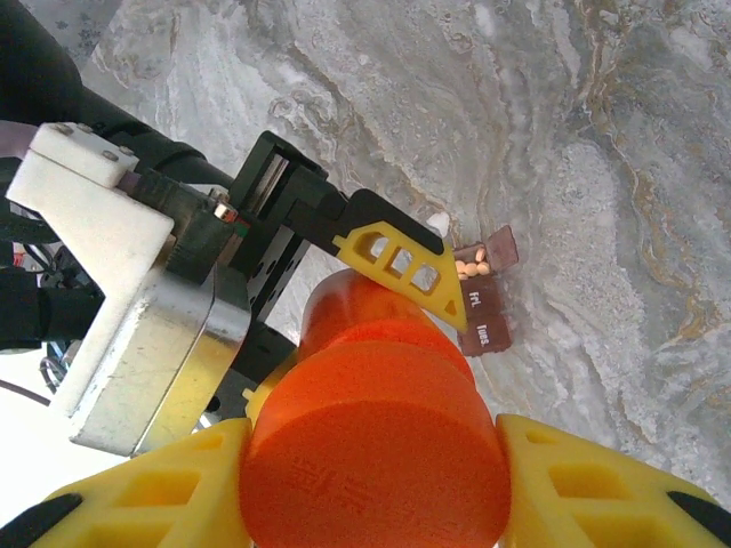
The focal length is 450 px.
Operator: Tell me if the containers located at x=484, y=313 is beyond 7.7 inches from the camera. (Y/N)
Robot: Y
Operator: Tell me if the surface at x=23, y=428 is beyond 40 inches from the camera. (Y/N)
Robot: N
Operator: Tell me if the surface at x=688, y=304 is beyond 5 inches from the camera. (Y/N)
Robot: Y
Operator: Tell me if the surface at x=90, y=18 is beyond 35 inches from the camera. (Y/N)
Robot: N
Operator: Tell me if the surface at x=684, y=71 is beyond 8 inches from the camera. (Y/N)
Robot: Y
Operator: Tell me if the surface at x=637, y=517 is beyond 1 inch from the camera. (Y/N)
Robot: Y
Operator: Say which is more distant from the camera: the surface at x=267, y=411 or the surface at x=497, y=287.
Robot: Probably the surface at x=497, y=287.
